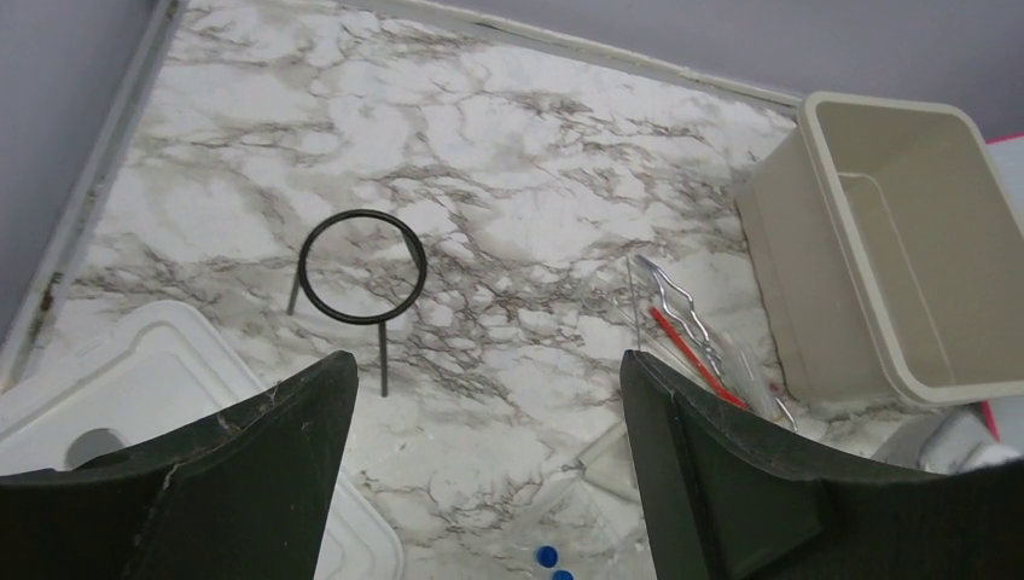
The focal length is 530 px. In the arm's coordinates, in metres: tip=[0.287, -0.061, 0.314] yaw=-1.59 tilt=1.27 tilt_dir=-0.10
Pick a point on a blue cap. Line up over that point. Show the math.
Blue cap: at (545, 555)
Where the gripper would land: (411, 460)
Error right in the picture ~ 0.102 m
Error up in the picture ~ -0.071 m
Picture right, in the arm's axes = (cos(yaw), sin(yaw)) = (cos(-1.59), sin(-1.59)) = (-0.019, -1.000)
Picture up, in the arm's axes = (-sin(yaw), cos(yaw)) = (1.000, -0.019)
Move = error right * picture right + error up * picture up = 0.102 * (-0.019, -1.000) + (-0.071) * (1.000, -0.019) = (-0.073, -0.101) m
Target = tip + move = (0.287, -0.061) + (-0.073, -0.101) = (0.214, -0.162) m
Length of the move = sqrt((-0.073)**2 + (-0.101)**2) = 0.125 m
Lined up already (within 0.02 m)? 0.125 >= 0.02, so no
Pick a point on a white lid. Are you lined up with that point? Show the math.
White lid: at (155, 375)
Where the gripper would land: (411, 460)
Error right in the picture ~ -0.195 m
Error up in the picture ~ 0.056 m
Picture right, in the arm's axes = (cos(yaw), sin(yaw)) = (cos(-1.59), sin(-1.59)) = (-0.019, -1.000)
Picture up, in the arm's axes = (-sin(yaw), cos(yaw)) = (1.000, -0.019)
Move = error right * picture right + error up * picture up = -0.195 * (-0.019, -1.000) + 0.056 * (1.000, -0.019) = (0.060, 0.194) m
Target = tip + move = (0.287, -0.061) + (0.060, 0.194) = (0.347, 0.133) m
Length of the move = sqrt(0.060**2 + 0.194**2) = 0.203 m
Lined up (within 0.02 m)? 0.203 >= 0.02, so no
